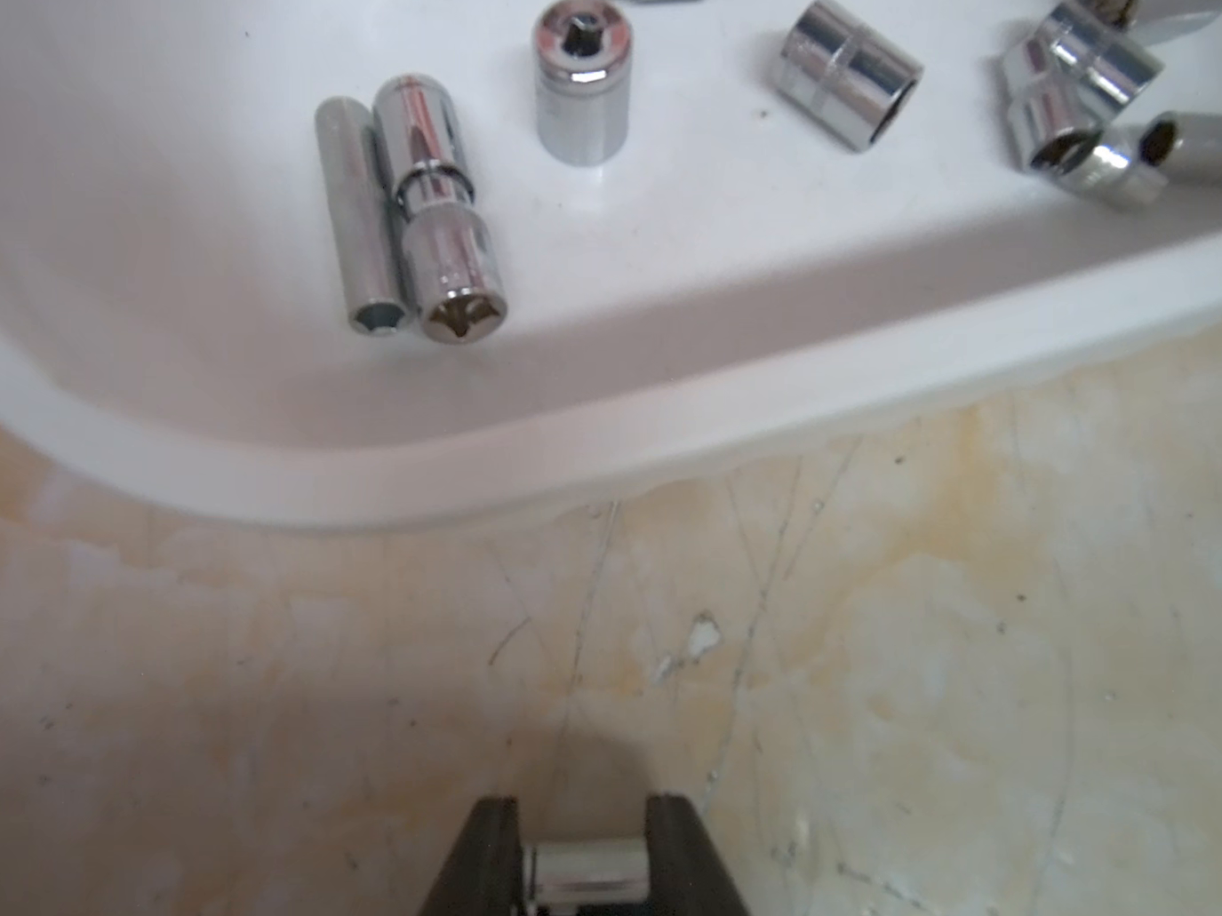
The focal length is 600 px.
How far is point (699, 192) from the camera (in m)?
0.130
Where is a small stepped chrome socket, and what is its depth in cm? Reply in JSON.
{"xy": [447, 254], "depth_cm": 10.9}
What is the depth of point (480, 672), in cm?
10.7
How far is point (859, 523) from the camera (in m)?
0.115
